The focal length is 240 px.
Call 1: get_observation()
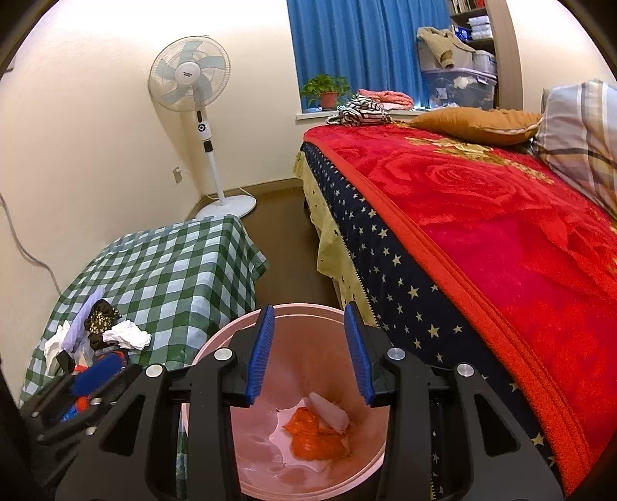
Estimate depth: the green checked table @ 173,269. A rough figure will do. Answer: 0.40m.
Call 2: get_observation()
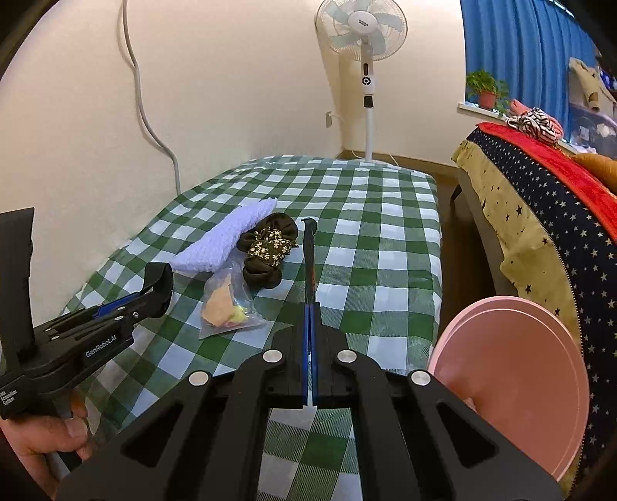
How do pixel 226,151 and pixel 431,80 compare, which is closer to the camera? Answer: Pixel 226,151.
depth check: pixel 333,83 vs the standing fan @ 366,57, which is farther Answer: Pixel 333,83.
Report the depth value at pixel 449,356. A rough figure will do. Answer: 0.22m.
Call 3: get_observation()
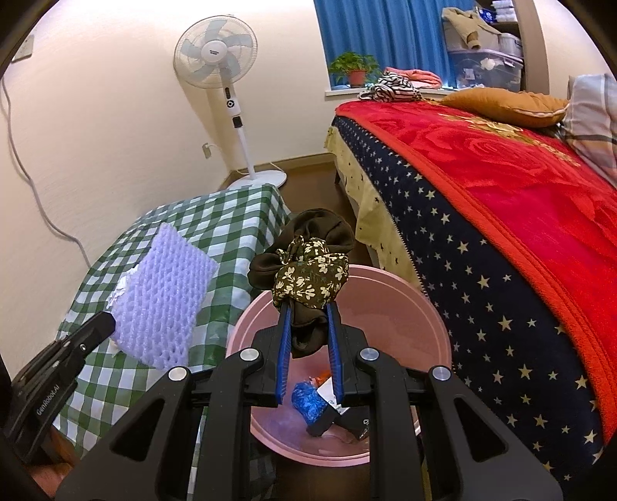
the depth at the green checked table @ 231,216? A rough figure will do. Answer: 0.47m.
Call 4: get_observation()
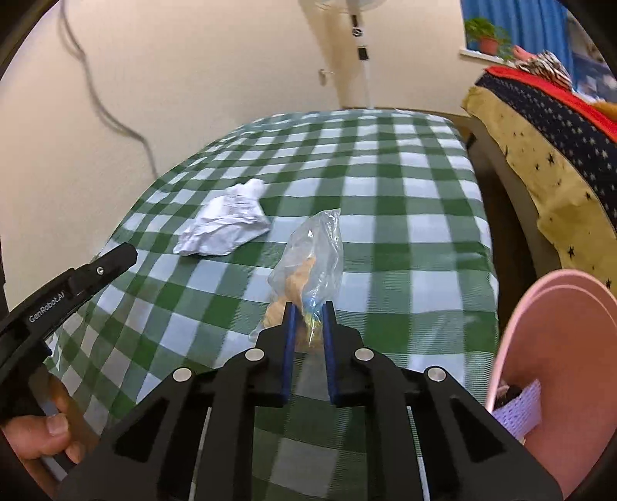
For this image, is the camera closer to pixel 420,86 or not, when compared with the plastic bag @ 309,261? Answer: No.
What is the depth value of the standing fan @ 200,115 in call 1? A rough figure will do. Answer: 1.05m.
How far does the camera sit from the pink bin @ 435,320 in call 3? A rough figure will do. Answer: 0.24m.
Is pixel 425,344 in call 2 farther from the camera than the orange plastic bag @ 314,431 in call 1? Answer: No.
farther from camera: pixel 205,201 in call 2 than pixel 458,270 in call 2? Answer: No.
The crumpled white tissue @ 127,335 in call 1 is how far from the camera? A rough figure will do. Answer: 0.25m.
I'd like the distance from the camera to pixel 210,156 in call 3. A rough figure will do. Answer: 1.27m.
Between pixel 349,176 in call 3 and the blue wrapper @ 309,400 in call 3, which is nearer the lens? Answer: The blue wrapper @ 309,400 in call 3.
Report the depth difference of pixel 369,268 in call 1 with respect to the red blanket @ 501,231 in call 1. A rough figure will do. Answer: 0.11m.
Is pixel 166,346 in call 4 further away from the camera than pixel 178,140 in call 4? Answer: No.
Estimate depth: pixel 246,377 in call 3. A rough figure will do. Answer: 0.07m.
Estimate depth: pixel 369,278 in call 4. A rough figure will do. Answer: 0.16m.
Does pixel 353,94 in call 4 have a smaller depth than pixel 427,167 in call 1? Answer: No.
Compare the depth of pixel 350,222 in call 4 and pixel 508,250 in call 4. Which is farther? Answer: Pixel 508,250 in call 4.
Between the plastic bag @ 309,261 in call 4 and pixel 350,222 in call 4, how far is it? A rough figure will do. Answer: 0.08m.
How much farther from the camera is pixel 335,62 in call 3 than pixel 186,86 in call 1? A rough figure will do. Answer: 0.43m.
